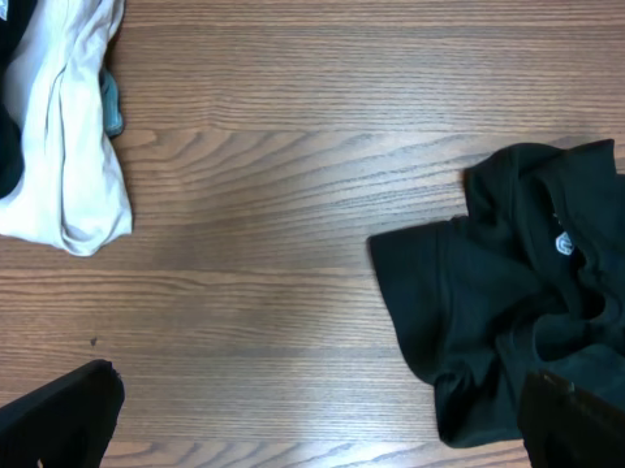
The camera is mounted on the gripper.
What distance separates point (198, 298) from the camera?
38.1 centimeters
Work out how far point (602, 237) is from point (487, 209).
9.6 centimeters
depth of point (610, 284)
35.2 centimeters
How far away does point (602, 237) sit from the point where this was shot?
34.9 centimeters
